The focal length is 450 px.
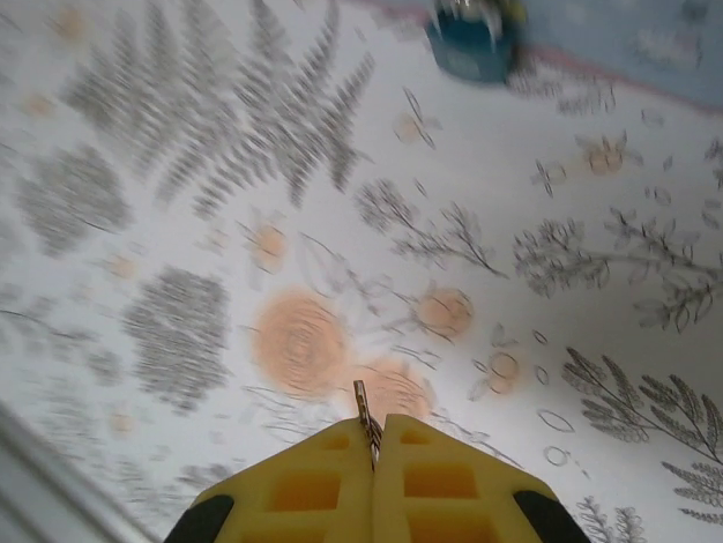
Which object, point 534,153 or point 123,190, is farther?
point 123,190

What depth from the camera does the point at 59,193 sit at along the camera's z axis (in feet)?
0.721

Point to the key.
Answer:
[364, 410]

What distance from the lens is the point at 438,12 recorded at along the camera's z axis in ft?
0.393

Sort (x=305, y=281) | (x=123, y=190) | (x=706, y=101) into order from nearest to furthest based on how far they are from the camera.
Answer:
1. (x=706, y=101)
2. (x=305, y=281)
3. (x=123, y=190)

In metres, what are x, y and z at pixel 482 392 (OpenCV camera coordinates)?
(0.040, 0.040, 0.151)

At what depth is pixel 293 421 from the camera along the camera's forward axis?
0.175 meters

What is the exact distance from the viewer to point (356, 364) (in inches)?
6.55

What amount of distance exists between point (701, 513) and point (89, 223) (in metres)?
0.260

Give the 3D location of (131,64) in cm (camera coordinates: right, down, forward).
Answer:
(-10.5, -9.4, 20.3)

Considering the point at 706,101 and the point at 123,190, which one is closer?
the point at 706,101

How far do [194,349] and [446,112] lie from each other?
0.454ft

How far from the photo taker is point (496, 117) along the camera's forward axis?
0.486 feet

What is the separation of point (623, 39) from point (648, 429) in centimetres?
11.8

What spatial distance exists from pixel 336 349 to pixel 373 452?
0.093 metres

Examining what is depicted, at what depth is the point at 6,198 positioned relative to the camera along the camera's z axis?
0.766 feet

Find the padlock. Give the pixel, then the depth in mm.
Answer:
(470, 41), 124 mm

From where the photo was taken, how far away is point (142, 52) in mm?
200

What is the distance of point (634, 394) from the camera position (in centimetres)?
13.5
